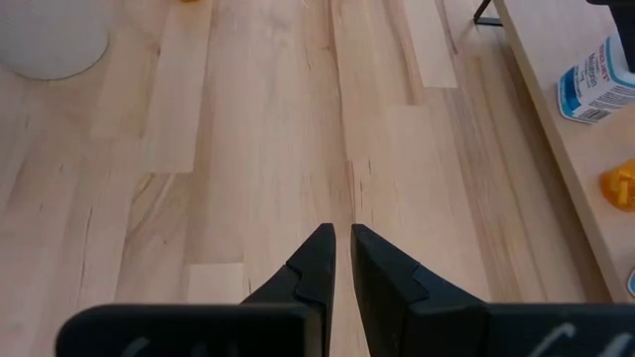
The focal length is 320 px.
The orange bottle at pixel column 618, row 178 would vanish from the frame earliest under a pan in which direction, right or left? left
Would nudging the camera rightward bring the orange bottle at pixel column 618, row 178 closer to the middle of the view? yes
